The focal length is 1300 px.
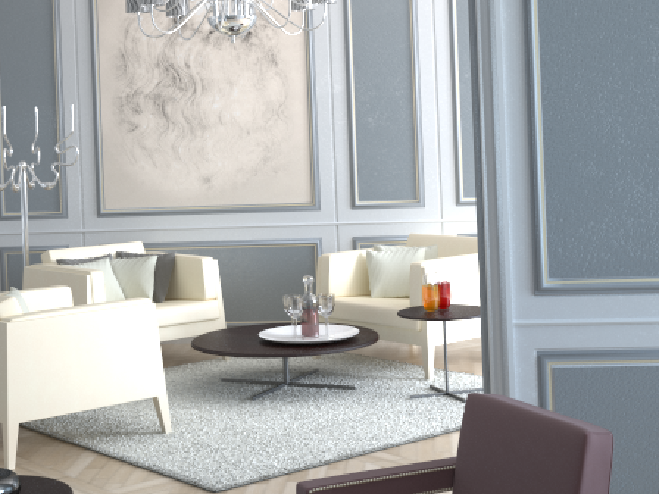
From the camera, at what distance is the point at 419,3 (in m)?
7.25

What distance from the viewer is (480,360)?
6730 mm

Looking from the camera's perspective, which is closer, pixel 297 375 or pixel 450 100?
pixel 297 375

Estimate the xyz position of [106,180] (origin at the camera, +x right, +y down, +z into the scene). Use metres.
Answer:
(-1.29, -0.39, 7.48)

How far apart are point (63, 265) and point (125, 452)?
6.12 feet

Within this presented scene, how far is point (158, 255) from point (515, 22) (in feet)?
12.2

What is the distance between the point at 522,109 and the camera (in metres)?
3.67

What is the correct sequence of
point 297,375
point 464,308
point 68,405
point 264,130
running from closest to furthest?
point 68,405 < point 464,308 < point 297,375 < point 264,130

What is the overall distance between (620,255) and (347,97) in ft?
12.5

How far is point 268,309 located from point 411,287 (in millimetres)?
1410

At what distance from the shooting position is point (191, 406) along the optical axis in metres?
5.84

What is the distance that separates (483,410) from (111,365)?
254 centimetres

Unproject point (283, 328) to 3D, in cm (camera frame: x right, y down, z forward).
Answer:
(-22, 39, 631)

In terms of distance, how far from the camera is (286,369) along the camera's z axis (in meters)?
6.20

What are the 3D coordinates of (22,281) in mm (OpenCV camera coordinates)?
(-1616, 181, 6865)

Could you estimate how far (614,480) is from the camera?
12.3 feet

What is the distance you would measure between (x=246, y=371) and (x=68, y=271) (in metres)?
1.02

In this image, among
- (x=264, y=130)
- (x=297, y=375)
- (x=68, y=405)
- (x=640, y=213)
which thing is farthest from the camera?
(x=264, y=130)

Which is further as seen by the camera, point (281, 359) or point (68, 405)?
point (281, 359)

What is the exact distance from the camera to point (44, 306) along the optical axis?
575cm

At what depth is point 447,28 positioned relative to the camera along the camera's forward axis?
7.25m

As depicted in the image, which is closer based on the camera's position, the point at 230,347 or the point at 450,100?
the point at 230,347

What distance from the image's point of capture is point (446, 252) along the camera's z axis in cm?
685
